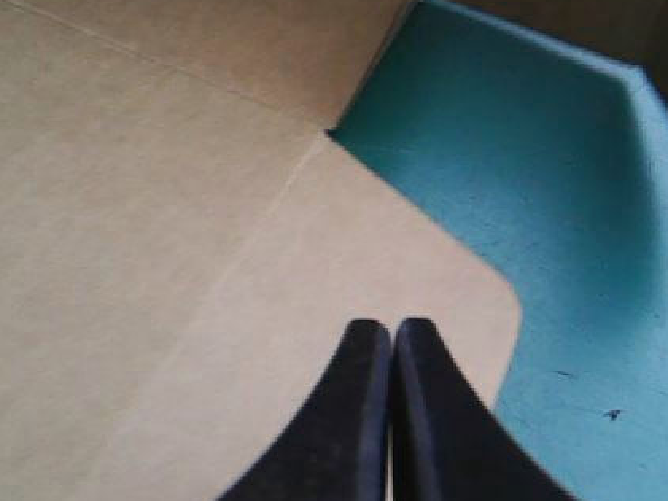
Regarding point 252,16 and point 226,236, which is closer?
point 226,236

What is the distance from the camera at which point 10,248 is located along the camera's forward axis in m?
0.273

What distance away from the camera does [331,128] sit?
0.310 metres

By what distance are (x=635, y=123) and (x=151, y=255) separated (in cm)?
20.2

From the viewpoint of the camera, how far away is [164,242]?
278 mm

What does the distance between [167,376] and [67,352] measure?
0.106ft

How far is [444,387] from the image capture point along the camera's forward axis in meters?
0.097

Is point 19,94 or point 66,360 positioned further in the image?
point 19,94

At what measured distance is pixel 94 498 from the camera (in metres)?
0.235

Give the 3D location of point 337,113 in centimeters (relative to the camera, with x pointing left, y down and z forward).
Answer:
(-0.1, -5.5, 31.4)

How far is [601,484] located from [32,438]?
16.9 cm

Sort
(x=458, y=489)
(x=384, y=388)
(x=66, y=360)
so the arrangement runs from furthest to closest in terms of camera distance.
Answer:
(x=66, y=360) → (x=384, y=388) → (x=458, y=489)

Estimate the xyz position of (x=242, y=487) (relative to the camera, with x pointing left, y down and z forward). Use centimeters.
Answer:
(0.9, 2.2, 7.8)

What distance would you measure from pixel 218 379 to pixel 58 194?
0.302 ft

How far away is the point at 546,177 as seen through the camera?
0.304 meters

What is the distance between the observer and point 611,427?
0.254 metres

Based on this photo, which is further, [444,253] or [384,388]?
[444,253]

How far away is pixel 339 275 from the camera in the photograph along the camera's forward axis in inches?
10.85

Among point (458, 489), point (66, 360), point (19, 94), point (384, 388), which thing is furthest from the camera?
point (19, 94)

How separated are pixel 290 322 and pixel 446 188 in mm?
81

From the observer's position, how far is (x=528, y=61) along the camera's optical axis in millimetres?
338

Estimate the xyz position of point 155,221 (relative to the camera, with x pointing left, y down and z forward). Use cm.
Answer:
(6.3, -1.0, 28.2)

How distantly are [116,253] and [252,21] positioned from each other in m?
0.125
